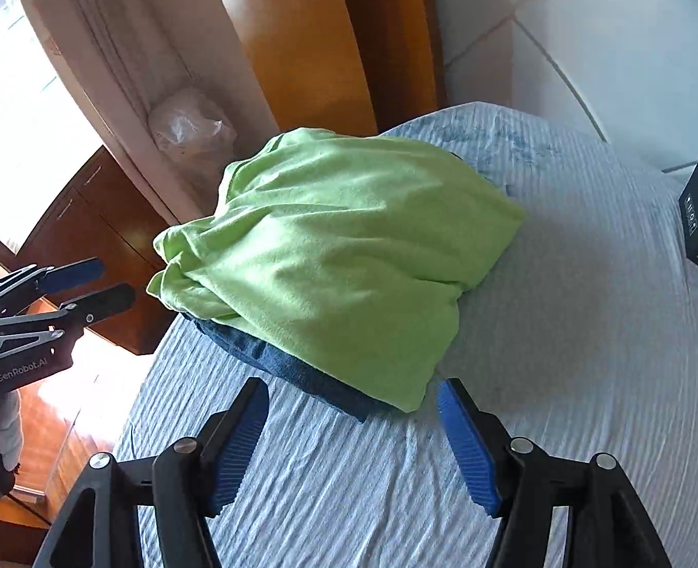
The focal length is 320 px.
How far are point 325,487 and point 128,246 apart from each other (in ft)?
4.253

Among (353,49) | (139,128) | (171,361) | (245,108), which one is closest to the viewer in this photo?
(171,361)

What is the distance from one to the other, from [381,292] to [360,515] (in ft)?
0.484

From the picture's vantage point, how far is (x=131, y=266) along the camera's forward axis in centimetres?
111.2

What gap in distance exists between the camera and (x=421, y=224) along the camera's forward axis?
0.206 metres

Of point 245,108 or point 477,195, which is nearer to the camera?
point 477,195

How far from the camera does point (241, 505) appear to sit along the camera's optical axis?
18.3 centimetres

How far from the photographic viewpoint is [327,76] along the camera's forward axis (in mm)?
540

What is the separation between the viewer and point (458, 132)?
1.145ft

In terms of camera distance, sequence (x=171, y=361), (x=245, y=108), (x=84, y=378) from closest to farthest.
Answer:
(x=171, y=361) < (x=245, y=108) < (x=84, y=378)

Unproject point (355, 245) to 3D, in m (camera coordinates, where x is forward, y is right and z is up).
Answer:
(0.191, 0.004, 0.024)

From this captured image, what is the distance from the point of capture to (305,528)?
16.6 cm

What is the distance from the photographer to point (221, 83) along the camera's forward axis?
37.52 inches

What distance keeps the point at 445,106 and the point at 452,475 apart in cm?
67.2

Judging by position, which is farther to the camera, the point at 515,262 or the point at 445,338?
the point at 515,262

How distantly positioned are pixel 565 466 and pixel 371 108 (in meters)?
0.643

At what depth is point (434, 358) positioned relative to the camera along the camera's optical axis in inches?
7.96

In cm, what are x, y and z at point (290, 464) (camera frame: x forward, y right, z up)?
(19.5, -4.2, -12.7)

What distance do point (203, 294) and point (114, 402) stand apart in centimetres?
149.8

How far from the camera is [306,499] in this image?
0.179 m

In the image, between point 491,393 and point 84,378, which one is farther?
point 84,378

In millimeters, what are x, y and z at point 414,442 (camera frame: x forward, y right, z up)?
(186, 43, -104)

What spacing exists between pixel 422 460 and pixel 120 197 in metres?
1.300
